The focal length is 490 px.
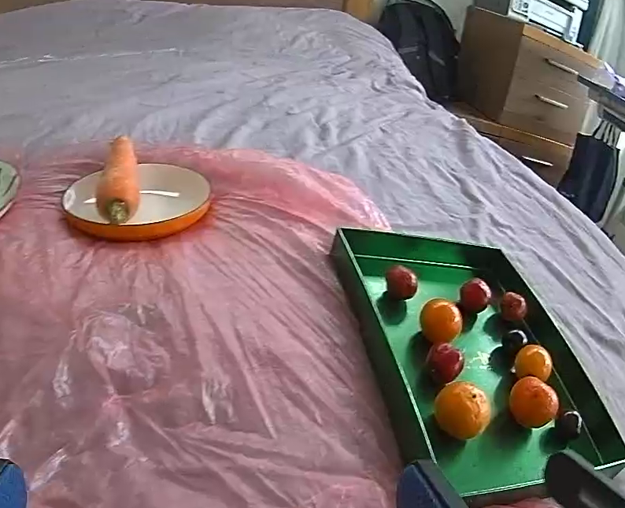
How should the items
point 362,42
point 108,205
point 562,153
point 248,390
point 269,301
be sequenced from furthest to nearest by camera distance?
point 562,153
point 362,42
point 108,205
point 269,301
point 248,390

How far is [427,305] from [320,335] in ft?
0.346

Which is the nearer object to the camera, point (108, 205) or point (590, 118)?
point (108, 205)

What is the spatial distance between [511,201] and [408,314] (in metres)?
0.431

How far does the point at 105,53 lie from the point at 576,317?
1181 mm

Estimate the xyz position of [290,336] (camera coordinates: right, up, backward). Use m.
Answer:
(-0.018, -0.066, -0.386)

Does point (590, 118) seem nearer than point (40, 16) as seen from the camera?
No

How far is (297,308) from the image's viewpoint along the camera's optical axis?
0.421 m

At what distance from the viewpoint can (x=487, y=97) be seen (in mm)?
1806

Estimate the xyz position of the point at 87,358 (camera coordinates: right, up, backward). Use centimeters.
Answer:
(-16.7, -7.7, -32.7)

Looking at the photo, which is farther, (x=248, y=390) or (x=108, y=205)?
(x=108, y=205)

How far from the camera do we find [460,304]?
19.55 inches

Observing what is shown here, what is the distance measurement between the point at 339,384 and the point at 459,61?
6.433 feet

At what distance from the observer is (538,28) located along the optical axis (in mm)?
1603

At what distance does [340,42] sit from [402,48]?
1.236ft

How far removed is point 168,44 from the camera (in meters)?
1.183

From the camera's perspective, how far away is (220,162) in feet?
1.949

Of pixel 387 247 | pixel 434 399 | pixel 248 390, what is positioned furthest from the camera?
pixel 387 247

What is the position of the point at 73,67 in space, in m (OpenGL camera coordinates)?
(-0.527, 0.460, -0.975)

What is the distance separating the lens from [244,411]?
1.035 feet

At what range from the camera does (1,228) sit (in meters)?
0.441

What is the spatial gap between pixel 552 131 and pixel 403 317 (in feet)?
5.800

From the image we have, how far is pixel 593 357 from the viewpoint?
1.549 feet
